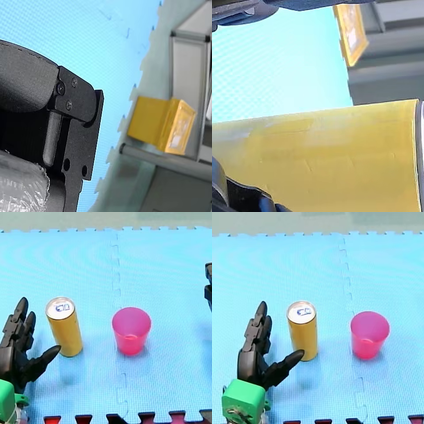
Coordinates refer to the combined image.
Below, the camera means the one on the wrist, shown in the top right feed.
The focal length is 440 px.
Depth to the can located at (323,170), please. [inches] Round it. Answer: 6
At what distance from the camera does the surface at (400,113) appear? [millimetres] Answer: 157
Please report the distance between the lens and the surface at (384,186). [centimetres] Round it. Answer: 15
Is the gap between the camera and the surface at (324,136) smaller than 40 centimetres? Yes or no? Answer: yes
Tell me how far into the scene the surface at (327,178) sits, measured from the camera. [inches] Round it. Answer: 6
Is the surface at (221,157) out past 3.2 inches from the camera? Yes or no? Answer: yes
